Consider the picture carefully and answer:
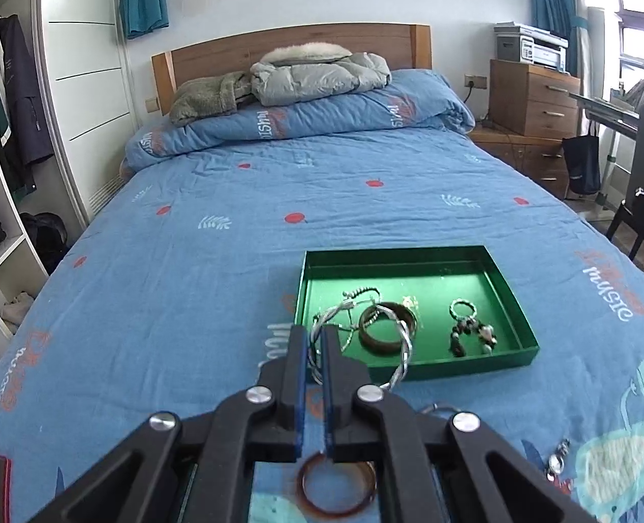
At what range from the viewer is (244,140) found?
1245mm

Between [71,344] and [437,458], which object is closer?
[437,458]

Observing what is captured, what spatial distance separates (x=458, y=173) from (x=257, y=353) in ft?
2.497

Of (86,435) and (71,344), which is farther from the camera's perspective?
(71,344)

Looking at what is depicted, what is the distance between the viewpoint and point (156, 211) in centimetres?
75.4

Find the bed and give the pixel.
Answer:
(217, 265)

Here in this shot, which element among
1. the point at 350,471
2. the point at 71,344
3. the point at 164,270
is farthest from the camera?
the point at 164,270

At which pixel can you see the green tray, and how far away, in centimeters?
(512, 300), 37.5 centimeters

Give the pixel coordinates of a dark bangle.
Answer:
(388, 331)

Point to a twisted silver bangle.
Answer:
[403, 356]

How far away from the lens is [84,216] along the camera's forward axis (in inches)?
44.42

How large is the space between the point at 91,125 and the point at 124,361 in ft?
4.540

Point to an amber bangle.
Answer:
[338,488]

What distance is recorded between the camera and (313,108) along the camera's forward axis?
115.6cm

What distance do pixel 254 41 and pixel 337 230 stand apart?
138.1 centimetres

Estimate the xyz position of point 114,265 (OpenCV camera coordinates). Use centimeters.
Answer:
(-45.3, 1.2, 57.4)

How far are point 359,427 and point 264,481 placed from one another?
0.258m

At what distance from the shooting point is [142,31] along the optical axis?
1.151 meters

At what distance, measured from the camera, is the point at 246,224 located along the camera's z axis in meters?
0.648

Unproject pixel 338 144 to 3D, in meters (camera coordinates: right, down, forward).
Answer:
(0.062, -0.421, 1.074)

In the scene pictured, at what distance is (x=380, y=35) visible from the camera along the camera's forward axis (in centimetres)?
135.3

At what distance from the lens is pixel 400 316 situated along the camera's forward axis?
1.320 ft
